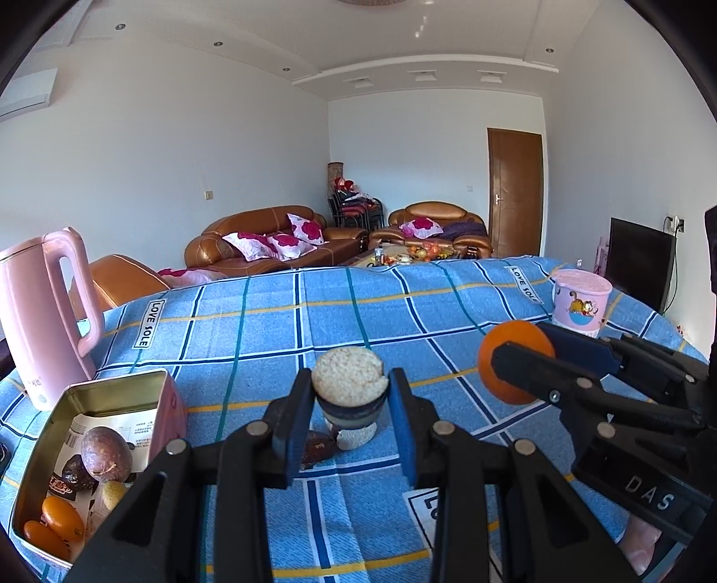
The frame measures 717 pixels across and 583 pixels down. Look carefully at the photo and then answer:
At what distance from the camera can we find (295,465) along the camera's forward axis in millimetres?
75

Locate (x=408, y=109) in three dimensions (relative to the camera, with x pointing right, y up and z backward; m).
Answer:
(0.895, 3.091, -3.411)

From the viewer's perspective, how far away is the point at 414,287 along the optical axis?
39.6 centimetres

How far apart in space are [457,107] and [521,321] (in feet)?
14.866

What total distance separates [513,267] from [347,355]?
0.453m

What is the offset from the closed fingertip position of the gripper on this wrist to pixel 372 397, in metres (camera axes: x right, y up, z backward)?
(0.009, -0.001, 0.025)

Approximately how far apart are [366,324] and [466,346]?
0.128 metres

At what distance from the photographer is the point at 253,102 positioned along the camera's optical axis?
8.104ft

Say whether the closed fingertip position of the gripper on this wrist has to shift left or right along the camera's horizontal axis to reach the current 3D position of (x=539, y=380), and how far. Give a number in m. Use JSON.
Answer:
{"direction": "right", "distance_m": 0.075}

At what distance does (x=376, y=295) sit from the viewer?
0.386 m

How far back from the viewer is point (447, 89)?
304.3 cm

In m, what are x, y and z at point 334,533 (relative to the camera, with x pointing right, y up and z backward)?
(-0.010, -0.135, -0.122)

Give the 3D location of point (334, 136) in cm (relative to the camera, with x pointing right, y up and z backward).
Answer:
(-28.4, 287.8, -399.5)

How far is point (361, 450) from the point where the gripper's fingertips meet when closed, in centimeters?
9.3

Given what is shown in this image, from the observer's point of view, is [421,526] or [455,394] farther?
[455,394]

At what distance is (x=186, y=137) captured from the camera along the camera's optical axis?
1876mm

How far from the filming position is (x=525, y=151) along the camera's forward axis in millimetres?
2995

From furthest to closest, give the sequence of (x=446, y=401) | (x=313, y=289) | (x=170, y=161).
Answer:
(x=170, y=161)
(x=313, y=289)
(x=446, y=401)

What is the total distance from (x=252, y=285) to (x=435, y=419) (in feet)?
1.187

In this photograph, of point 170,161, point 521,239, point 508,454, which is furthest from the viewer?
point 521,239

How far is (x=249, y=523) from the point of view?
43 millimetres

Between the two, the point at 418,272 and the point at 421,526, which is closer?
the point at 421,526

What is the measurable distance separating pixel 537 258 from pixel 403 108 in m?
4.252

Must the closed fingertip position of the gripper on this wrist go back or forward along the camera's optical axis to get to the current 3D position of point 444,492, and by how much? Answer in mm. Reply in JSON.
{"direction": "back", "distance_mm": 76}

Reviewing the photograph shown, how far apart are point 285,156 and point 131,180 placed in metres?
2.149

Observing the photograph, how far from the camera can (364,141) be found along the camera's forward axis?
386.0 cm

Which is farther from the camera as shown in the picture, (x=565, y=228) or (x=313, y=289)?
(x=565, y=228)
